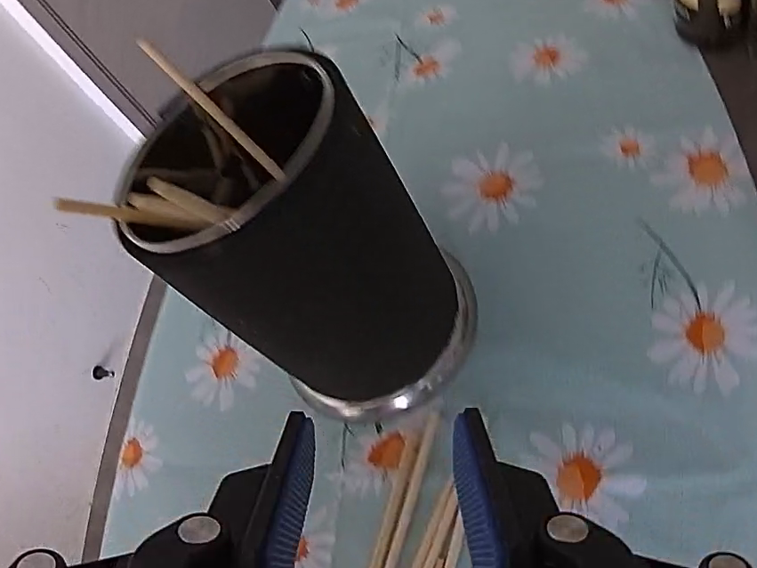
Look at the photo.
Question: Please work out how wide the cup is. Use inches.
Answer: About 3.8 inches, judging by the image.

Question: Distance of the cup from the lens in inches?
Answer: 7.5 inches, roughly.

